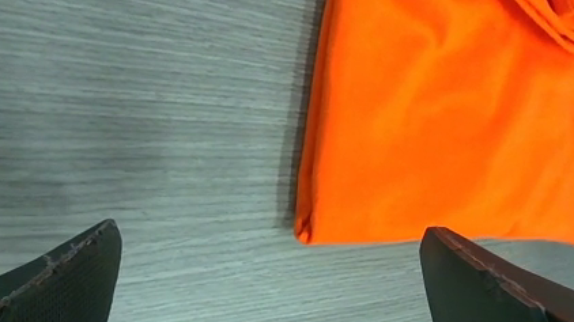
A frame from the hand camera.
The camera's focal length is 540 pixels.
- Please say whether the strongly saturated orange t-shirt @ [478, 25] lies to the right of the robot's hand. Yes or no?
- Yes.
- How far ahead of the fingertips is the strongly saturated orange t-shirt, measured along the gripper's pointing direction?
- About 14.6 centimetres.
